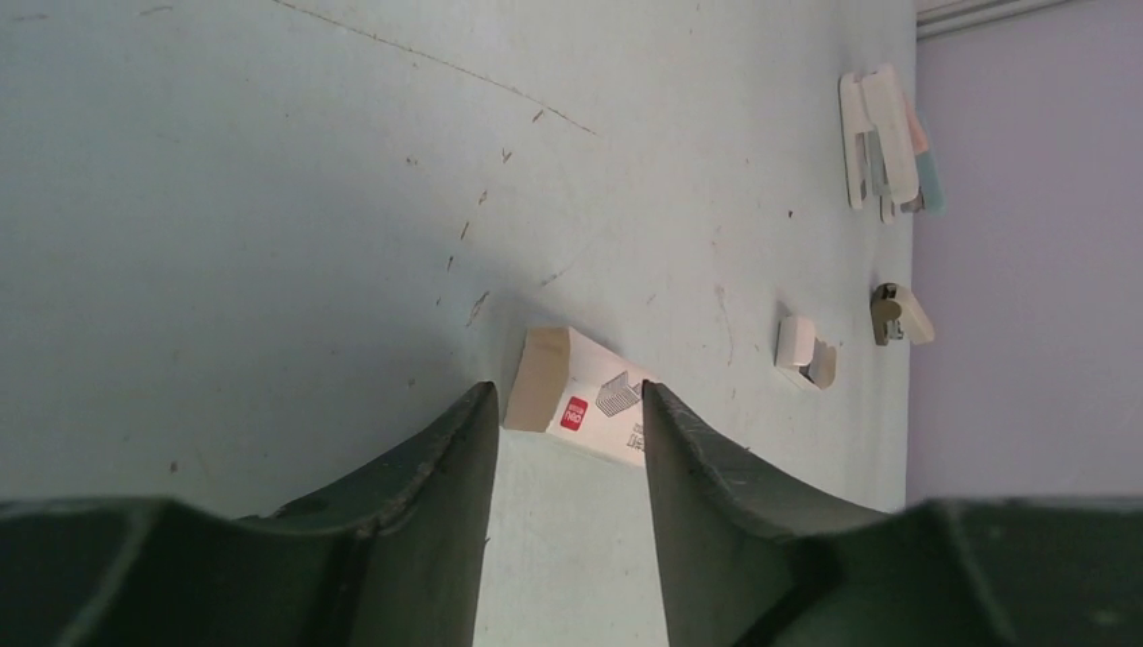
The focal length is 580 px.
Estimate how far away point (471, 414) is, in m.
0.12
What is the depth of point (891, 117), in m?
0.43
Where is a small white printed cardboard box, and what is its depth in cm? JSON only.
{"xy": [577, 390], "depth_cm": 15.5}
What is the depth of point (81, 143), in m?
0.09
